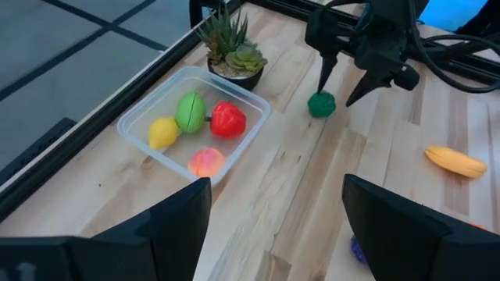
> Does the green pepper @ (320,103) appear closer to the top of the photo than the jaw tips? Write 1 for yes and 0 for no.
1
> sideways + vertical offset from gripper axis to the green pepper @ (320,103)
right 4.4 in, down 1.3 in
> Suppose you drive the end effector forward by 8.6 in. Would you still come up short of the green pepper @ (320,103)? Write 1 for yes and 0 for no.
1
